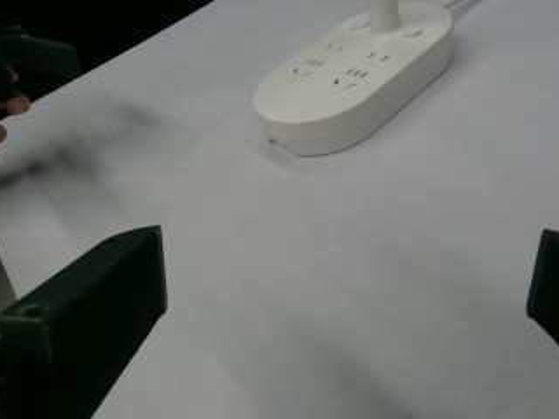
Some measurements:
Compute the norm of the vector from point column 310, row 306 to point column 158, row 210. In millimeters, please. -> It's about 147 mm.
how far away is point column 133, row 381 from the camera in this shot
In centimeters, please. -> Roughly 19.6 cm.
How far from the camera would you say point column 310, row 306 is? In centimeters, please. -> About 19.0 cm from the camera.
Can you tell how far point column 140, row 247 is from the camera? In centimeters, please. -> Its depth is about 8.5 cm.
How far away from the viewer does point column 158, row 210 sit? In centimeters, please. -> Depth: 28.3 cm.
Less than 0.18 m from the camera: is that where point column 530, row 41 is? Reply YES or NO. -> NO
